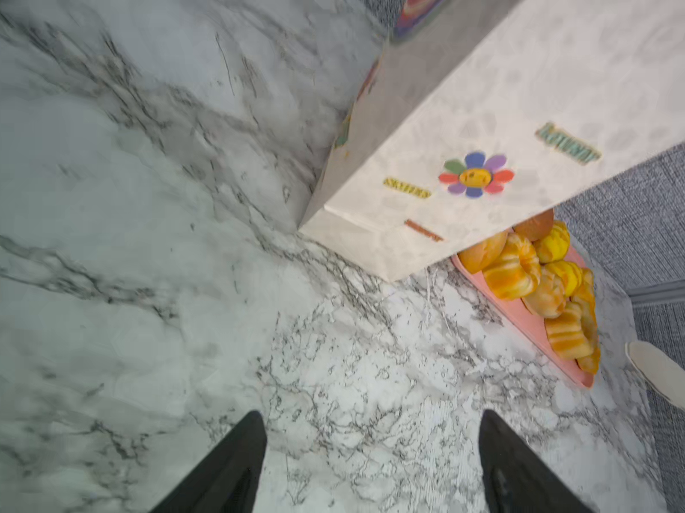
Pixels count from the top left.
Operator: Find the depth of the white paper bag at pixel (502, 133).
A: 7.5 cm B: 13.7 cm
Robot: B
Operator: Estimate how far from the lens the surface at (502, 278) is.
A: 36.9 cm B: 76.4 cm
Robot: A
Operator: how far is it the white paper bag at pixel (502, 133) to the surface at (502, 278)
A: 40.4 cm B: 57.5 cm C: 81.7 cm D: 28.4 cm
Robot: D
Operator: how far the surface at (144, 90) from the surface at (420, 243)
A: 11.4 cm B: 53.1 cm C: 24.6 cm D: 114.7 cm
Robot: C
Operator: Less than 40 cm between the lens and the surface at (213, 67)?
A: Yes B: No
Robot: A
Operator: i need the depth for the surface at (507, 77)
A: 6.9 cm B: 4.1 cm C: 11.5 cm
Robot: C
Operator: How far do you reckon the surface at (507, 77) is from the surface at (213, 67)?
A: 12.5 cm B: 26.3 cm
Robot: B
Operator: Is the camera closer to the surface at (63, 436) than to the surface at (144, 90)?
A: No B: Yes
Robot: B
